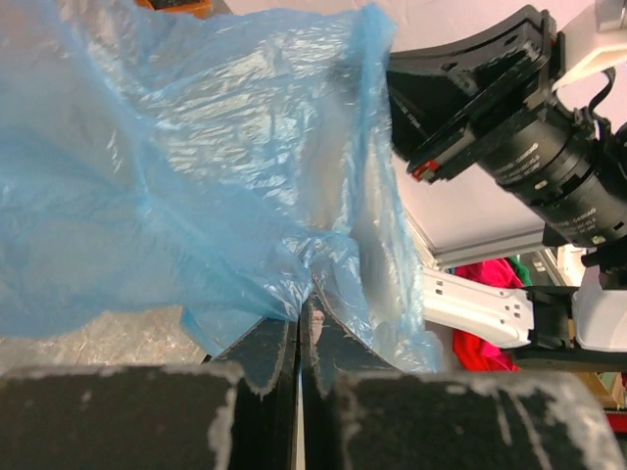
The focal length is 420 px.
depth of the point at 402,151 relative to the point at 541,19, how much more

~5.3 centimetres

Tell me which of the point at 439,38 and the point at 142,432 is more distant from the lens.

The point at 439,38

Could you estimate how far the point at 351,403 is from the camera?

~3.2 centimetres

